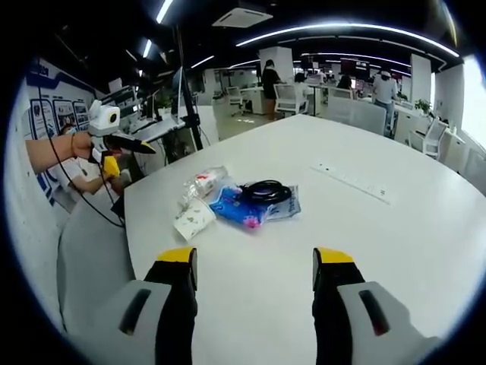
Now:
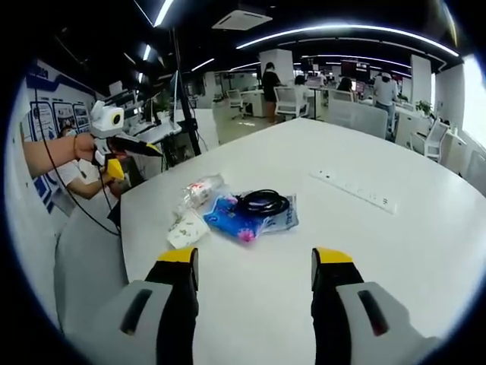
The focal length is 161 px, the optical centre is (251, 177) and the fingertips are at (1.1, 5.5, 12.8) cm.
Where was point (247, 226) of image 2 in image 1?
[252, 214]
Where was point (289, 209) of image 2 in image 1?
[291, 198]
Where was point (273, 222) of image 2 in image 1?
[277, 210]
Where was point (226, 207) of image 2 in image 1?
[231, 196]
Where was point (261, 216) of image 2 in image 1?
[265, 204]
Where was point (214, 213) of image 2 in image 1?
[219, 202]
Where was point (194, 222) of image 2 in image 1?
[201, 210]
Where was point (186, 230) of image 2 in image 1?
[193, 217]
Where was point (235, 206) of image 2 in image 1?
[240, 195]
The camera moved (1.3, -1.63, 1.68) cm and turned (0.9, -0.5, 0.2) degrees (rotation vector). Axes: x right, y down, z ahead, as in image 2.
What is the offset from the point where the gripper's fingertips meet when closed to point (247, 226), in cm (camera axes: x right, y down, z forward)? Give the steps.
Match in image 1: (252, 214)
Lens distortion: small
With the camera's turn undone = (252, 214) rotated by (-0.9, 0.5, -0.2) degrees = (254, 217)
Shift in y = 217 − 226 = -9 px, too small to triangulate
Estimated depth ≈ 31.4 cm
Right of the camera ≈ -0.7 cm
Down from the camera ≈ 10.1 cm
Offset = (right, down, depth) − fingertips = (-0.7, 10.1, 31.4) − (1.1, 5.5, 12.8) = (-1.8, 4.6, 18.6) cm
Is that point where the fingertips would close? no
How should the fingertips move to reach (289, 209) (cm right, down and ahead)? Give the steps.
Match in image 1: (291, 198)
Lens distortion: small
With the camera's turn undone = (291, 198) rotated by (-0.9, 0.5, -0.2) degrees = (293, 200)
Shift in y = 200 − 209 = -9 px, too small to triangulate
Estimated depth ≈ 34.0 cm
Right of the camera ≈ 8.3 cm
Down from the camera ≈ 7.1 cm
Offset = (right, down, depth) − fingertips = (8.3, 7.1, 34.0) − (1.1, 5.5, 12.8) = (7.2, 1.6, 21.2) cm
Is that point where the fingertips would close? no
